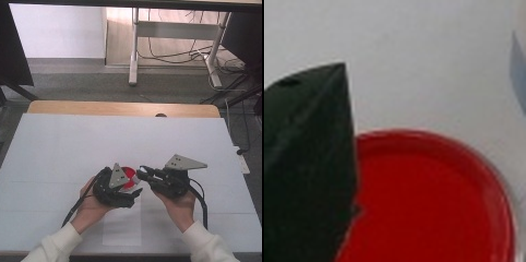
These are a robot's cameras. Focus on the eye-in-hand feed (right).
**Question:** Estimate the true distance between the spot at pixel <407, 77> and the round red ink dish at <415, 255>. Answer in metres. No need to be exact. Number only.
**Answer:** 0.08

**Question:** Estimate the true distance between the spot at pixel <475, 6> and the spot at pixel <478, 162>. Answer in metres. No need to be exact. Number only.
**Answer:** 0.09

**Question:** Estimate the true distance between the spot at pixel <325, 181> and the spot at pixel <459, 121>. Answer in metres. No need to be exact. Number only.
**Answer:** 0.11

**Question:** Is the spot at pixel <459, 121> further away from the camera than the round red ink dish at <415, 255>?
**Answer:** yes

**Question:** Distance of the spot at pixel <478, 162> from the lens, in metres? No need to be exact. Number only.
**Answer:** 0.17

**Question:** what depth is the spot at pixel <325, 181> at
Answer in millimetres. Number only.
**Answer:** 99

